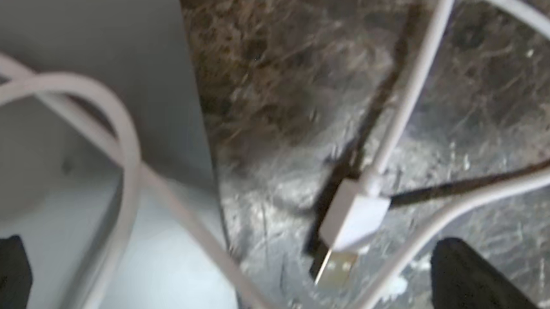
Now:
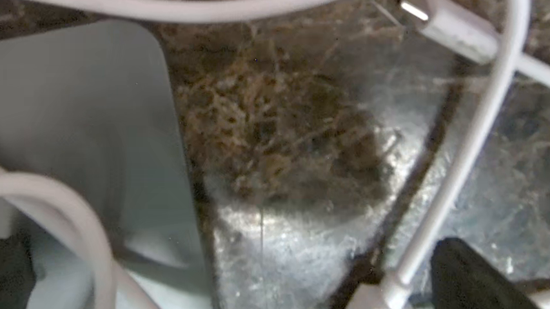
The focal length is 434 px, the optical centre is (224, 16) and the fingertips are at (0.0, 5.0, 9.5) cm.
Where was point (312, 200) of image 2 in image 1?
[298, 108]
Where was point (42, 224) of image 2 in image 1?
[72, 123]
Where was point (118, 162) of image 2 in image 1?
[136, 71]
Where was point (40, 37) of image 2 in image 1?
out of view
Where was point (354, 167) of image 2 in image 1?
[333, 78]
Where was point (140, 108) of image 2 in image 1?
[154, 21]
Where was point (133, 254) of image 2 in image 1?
[150, 152]
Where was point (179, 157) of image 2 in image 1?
[188, 65]
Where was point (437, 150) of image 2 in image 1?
[403, 62]
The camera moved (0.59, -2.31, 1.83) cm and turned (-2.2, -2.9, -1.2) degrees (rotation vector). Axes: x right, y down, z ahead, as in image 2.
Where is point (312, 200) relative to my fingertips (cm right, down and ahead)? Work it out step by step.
In image 1: (298, 108)
Lens distortion: small
Without the rotation = (298, 108) rotated by (2.2, 2.9, 1.2) degrees = (318, 93)
Parallax in y = 93 - 200 = -107 px
Pixels from centre = 93 - 16 = 77 px
Depth = (focal length × move down - pixels from centre × move ahead) / parallax = (434 × (-2.31) - 77 × 1.83) / (-107) = (-1002.54 - 140.91) / (-107) = -1143.45 / (-107) = 10.7 cm
Right of the camera ≈ 2.2 cm
Down from the camera ≈ 4.2 cm
Offset = (right, down, depth) - fingertips = (2.2, 4.2, 10.7) - (0.0, 5.0, 9.5) = (2.2, -0.8, 1.2) cm
If I closed now, would that point be between the fingertips? maybe
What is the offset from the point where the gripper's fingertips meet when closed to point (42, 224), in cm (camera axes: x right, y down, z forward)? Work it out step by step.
In image 1: (72, 123)
Lens distortion: small
Without the rotation = (72, 123) rotated by (2.2, 2.9, 1.2) degrees = (95, 101)
Parallax in y = 101 - 224 = -123 px
Pixels from centre = 101 - 16 = 85 px
Depth = (focal length × move down - pixels from centre × move ahead) / parallax = (434 × (-2.31) - 85 × 1.83) / (-123) = (-1002.54 - 155.55) / (-123) = -1158.09 / (-123) = 9.4 cm
Right of the camera ≈ -4.0 cm
Down from the camera ≈ 4.2 cm
Offset = (right, down, depth) - fingertips = (-4.0, 4.2, 9.4) - (0.0, 5.0, 9.5) = (-4.0, -0.8, -0.1) cm
If I closed now, would that point be between the fingertips? maybe
